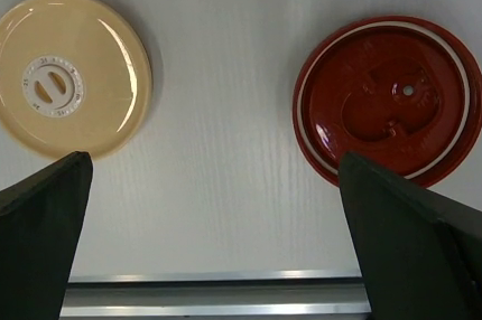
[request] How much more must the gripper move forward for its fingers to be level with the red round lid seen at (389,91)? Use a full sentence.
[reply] The forward distance from the fingertips along the gripper's axis to the red round lid seen at (389,91) is 105 mm.
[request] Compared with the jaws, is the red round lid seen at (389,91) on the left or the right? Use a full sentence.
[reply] The side of the gripper that the red round lid seen at (389,91) is on is the right.
